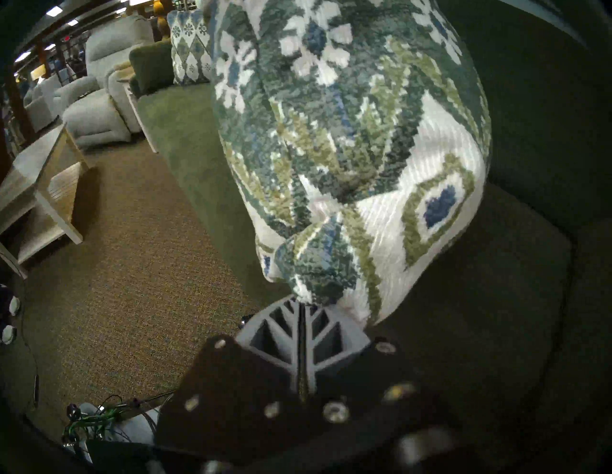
the surface at (429, 354) or the surface at (157, 188) nearer camera	The surface at (429, 354).
the surface at (135, 61) or the surface at (192, 129) nearer camera	The surface at (192, 129).
the surface at (253, 344) or the surface at (114, 246) nearer camera	The surface at (253, 344).
range to the surface at (234, 199)	19.3 inches.
the surface at (234, 199) to the surface at (429, 354) dist	17.2 inches.
the surface at (192, 129) → the surface at (157, 188) length	35.9 inches.
